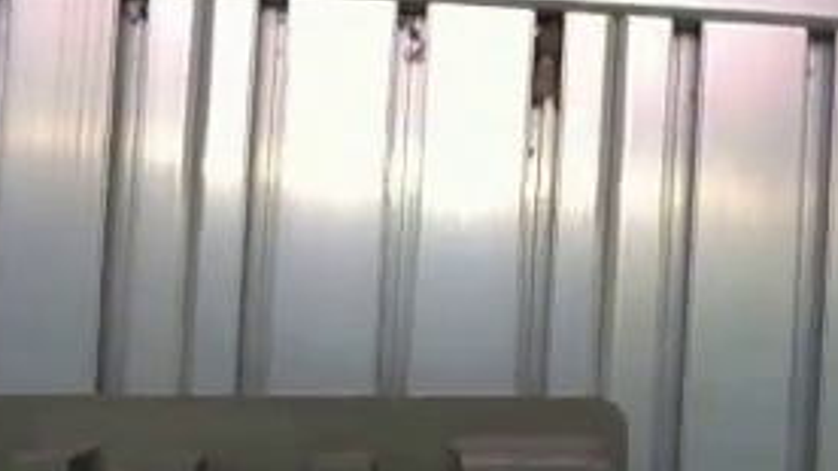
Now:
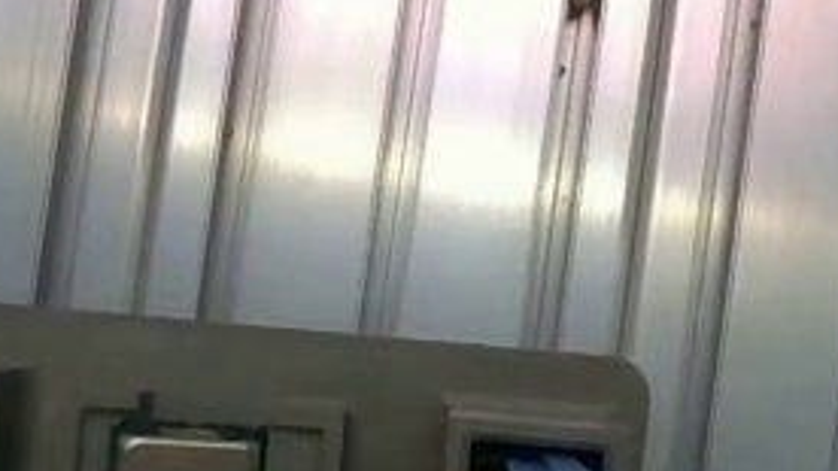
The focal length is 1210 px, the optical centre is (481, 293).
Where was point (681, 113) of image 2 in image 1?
[636, 178]
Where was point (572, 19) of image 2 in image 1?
[536, 106]
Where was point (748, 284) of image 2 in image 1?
[704, 317]
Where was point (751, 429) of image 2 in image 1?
[717, 446]
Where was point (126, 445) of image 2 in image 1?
out of view
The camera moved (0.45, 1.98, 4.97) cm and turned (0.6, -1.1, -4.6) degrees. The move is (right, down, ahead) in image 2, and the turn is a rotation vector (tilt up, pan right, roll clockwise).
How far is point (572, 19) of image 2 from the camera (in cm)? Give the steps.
Match in image 1: (536, 106)
Lens distortion: small
With the camera's turn undone = (536, 106) rotated by (-0.6, 1.1, 4.6) degrees = (573, 125)
Shift in y = 125 − 19 = 106 px
Pixels from centre = 125 − 293 = -168 px
Depth = (focal length × move down − pixels from centre × move ahead) ÷ shift = (1210 × 1.98 − (-168) × 4.97) ÷ 106 = (2395.8 − (-834.96)) ÷ 106 = 3230.76 ÷ 106 = 30.5 cm
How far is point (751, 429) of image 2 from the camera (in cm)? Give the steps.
Match in image 1: (717, 446)
Lens distortion: small
With the camera's turn undone = (717, 446) rotated by (-0.6, 1.1, 4.6) degrees = (728, 479)
Shift in y = 479 − 429 = 50 px
Pixels from centre = 479 − 293 = 186 px
Depth = (focal length × move down − pixels from centre × move ahead) ÷ shift = (1210 × 1.98 − 186 × 4.97) ÷ 50 = (2395.8 − 924.42) ÷ 50 = 1471.38 ÷ 50 = 29.4 cm
